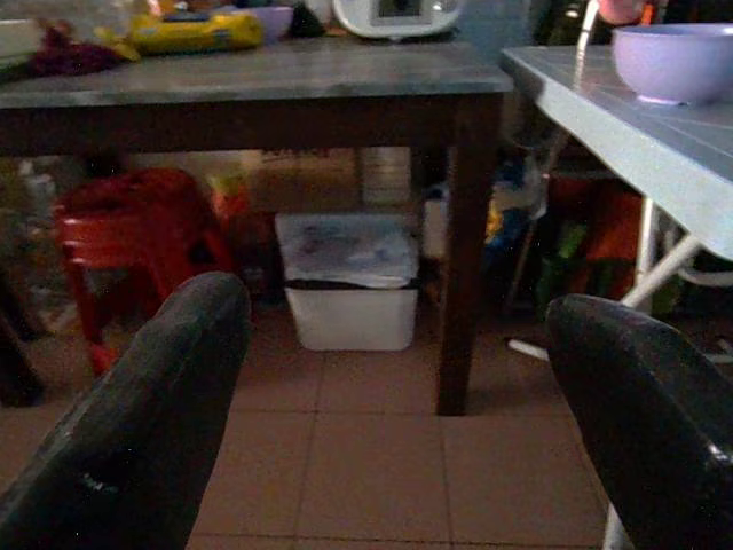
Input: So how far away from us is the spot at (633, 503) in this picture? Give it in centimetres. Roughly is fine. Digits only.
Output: 7
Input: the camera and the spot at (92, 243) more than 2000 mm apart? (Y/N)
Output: N
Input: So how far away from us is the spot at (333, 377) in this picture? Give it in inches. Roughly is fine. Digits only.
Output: 45
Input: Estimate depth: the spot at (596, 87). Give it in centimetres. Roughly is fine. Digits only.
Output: 55
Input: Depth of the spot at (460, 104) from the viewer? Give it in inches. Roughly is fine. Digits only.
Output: 25
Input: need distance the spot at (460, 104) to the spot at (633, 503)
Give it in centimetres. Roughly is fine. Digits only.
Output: 63
